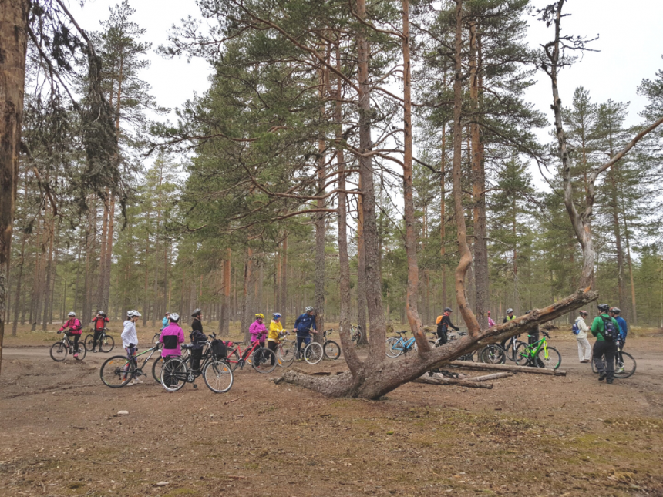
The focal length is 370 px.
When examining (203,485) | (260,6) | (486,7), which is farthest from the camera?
(486,7)

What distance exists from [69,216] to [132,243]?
3220 cm

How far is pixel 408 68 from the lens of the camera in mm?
7715

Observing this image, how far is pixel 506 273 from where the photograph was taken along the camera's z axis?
108 ft

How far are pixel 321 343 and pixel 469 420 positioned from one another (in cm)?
867

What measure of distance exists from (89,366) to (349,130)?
11881 mm

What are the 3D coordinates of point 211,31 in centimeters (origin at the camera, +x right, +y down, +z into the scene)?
(-244, -441, 761)

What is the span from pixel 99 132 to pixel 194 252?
57.0 feet

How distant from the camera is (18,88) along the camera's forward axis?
4.11 m

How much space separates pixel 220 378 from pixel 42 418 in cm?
341

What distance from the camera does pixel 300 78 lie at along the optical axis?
11383 millimetres

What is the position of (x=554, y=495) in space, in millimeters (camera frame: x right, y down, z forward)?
(2014, 2233, 3367)

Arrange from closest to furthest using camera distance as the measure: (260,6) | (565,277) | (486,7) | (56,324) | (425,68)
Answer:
(260,6)
(486,7)
(425,68)
(565,277)
(56,324)

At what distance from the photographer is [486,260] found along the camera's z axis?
1598cm

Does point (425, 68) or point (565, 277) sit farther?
point (565, 277)

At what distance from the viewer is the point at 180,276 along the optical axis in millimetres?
36656

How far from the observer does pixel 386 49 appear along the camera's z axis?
8398mm

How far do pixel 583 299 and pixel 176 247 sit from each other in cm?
3297

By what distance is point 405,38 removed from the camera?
7.67m

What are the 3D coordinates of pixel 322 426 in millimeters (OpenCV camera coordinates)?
(-139, 2794, 5855)

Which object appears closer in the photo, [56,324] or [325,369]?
[325,369]

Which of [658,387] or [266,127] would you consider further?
[658,387]

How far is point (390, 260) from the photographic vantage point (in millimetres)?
19203
